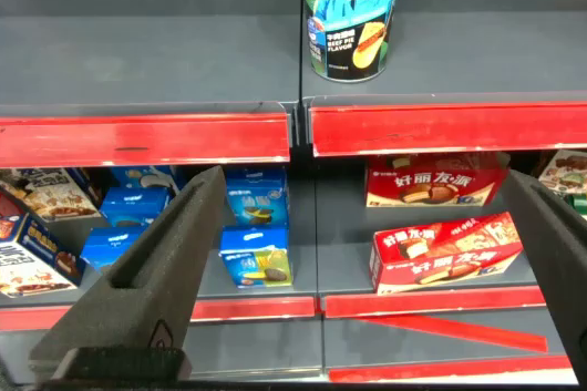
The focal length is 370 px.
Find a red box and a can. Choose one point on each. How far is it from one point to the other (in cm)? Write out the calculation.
Red box: at (434, 254), depth ≈ 50.7 cm
Can: at (348, 16), depth ≈ 24.9 cm
Difference in the image plane ≈ 24.0 cm
Depth difference = 50.7 − 24.9 = 25.8 cm
Distance = √(difference in the image plane² + depth difference²) = √(24.0² + 25.8²) = 35.2 cm
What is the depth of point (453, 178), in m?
0.612
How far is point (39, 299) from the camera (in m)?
0.551
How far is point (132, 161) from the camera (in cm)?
28.2
